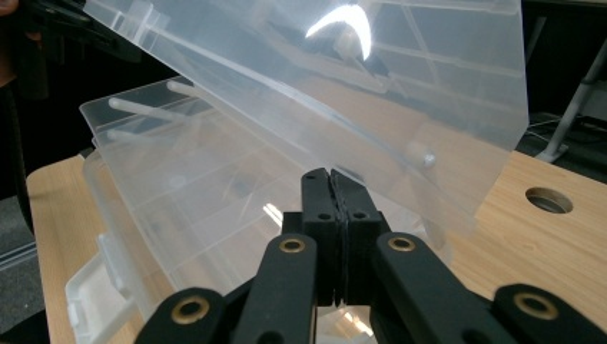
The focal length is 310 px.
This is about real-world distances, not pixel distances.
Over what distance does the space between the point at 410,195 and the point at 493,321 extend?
51 mm

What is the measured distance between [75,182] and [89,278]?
11.21 inches

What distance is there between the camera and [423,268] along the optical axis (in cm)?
6.2

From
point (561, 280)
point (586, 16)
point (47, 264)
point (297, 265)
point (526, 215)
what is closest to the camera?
point (297, 265)

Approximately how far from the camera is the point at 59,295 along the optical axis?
309mm

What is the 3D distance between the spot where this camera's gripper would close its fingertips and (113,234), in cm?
19.9

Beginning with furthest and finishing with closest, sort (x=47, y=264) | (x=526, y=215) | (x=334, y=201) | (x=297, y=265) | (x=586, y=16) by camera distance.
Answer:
(x=586, y=16)
(x=526, y=215)
(x=47, y=264)
(x=334, y=201)
(x=297, y=265)

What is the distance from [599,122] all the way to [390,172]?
7.633 ft

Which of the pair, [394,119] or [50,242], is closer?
[394,119]

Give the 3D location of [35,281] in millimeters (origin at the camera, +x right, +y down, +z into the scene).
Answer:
(-928, 376, 1071)

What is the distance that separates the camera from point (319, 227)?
0.257 feet

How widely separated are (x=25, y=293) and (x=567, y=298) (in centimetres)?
142.2

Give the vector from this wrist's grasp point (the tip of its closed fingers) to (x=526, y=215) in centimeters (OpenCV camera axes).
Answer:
(25.8, 4.3, 25.6)

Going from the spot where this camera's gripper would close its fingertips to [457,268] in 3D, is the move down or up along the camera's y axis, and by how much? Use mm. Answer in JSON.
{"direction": "down", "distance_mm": 89}

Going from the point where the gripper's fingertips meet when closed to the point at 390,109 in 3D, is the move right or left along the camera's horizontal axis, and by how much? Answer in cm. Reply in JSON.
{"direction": "right", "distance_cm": 2.2}

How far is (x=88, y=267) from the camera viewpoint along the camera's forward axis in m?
0.244

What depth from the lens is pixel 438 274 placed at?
6.0 cm

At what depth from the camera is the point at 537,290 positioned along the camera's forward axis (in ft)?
0.185

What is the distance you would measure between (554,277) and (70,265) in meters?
0.503

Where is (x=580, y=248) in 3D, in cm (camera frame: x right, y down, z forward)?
(29.6, 8.0, 32.8)

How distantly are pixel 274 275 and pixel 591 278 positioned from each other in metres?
0.382

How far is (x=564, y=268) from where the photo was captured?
310mm

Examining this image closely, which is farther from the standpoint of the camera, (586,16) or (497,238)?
(586,16)

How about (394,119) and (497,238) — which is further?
(497,238)

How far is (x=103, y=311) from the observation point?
22.0cm

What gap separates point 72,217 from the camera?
400 millimetres

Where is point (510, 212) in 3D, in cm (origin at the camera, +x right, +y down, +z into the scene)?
(25.2, 4.8, 37.4)
